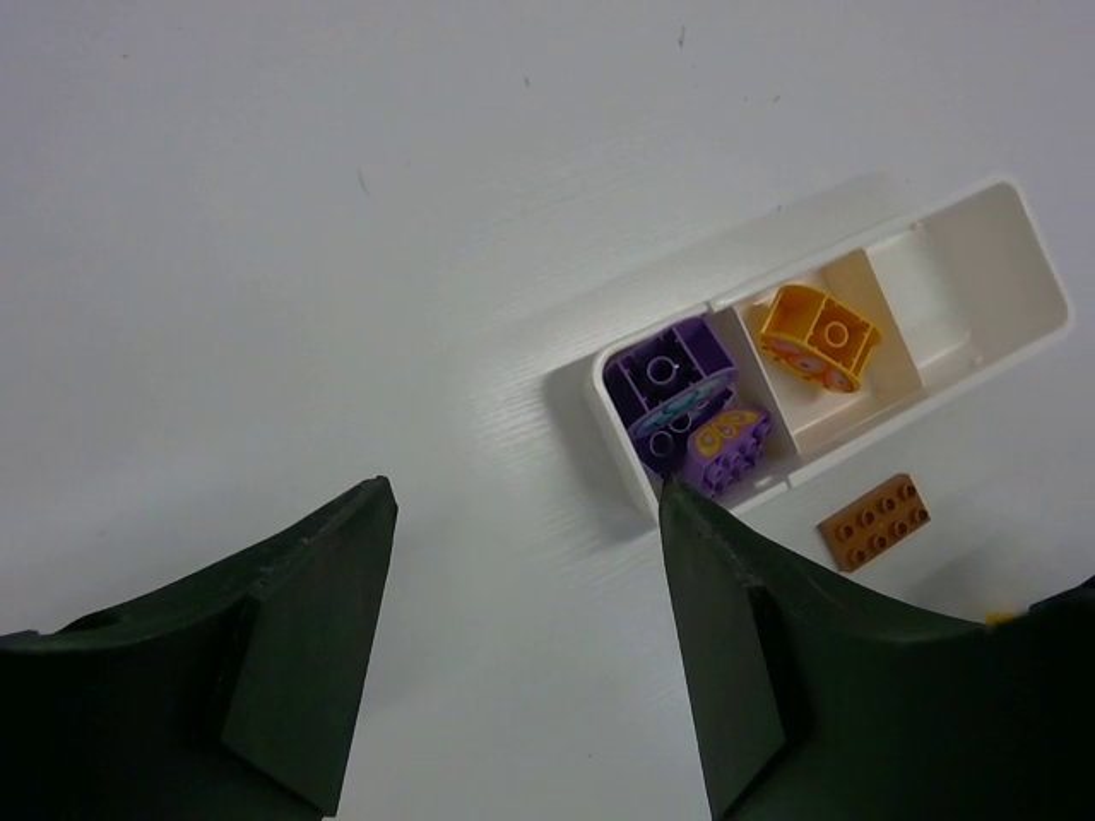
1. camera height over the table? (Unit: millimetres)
It's 352 mm up.
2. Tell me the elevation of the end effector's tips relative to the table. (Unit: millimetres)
The drop is 203 mm.
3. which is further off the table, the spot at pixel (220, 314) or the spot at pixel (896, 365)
The spot at pixel (896, 365) is higher.
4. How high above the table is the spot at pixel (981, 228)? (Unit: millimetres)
It's 36 mm up.
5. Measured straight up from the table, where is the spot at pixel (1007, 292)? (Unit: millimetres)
It's 34 mm up.
